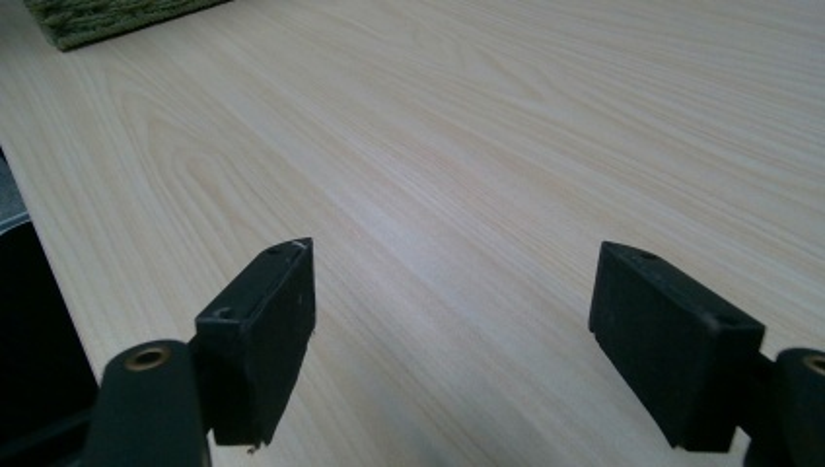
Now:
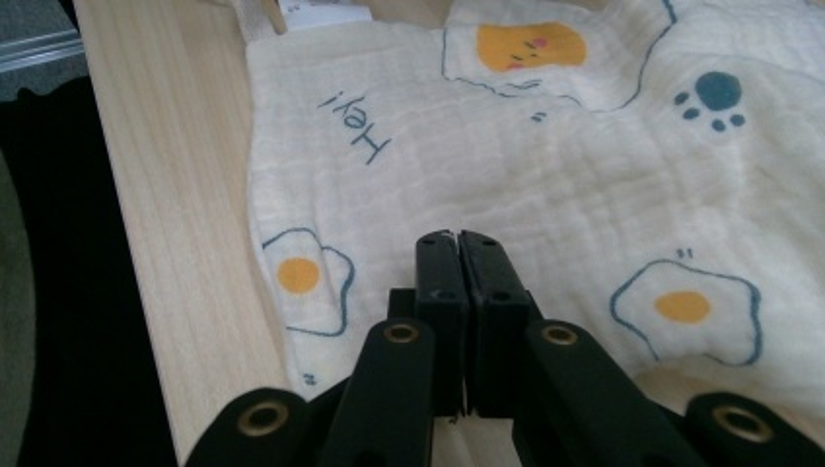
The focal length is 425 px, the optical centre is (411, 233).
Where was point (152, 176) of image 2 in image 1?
[74, 240]
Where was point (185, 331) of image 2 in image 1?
[104, 324]
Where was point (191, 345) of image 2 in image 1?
[108, 330]
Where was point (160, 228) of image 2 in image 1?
[82, 269]
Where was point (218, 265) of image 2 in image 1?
[127, 280]
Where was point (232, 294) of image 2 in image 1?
[137, 294]
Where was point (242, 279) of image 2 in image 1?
[144, 283]
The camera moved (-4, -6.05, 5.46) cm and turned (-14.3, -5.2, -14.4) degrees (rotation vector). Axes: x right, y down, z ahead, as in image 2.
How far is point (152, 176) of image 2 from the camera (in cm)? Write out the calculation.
Same point in image 1: (74, 240)
Lens distortion: small
Without the rotation = (74, 240) rotated by (14.3, 5.2, 14.4) degrees = (139, 57)
Disparity in y = 57 - 176 = -119 px
Pixels from centre = 57 - 233 = -176 px
Depth = (focal length × move down - pixels from centre × move ahead) / disparity = (425 × (-6.05) - (-176) × 5.46) / (-119) = (-2571.25 - (-960.96)) / (-119) = -1610.29 / (-119) = 13.5 cm
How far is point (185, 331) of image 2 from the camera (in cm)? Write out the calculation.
Same point in image 1: (104, 324)
Lens distortion: small
Without the rotation = (104, 324) rotated by (14.3, 5.2, 14.4) degrees = (160, 146)
Disparity in y = 146 - 331 = -185 px
Pixels from centre = 146 - 233 = -87 px
Depth = (focal length × move down - pixels from centre × move ahead) / disparity = (425 × (-6.05) - (-87) × 5.46) / (-185) = (-2571.25 - (-475.02)) / (-185) = -2096.23 / (-185) = 11.3 cm
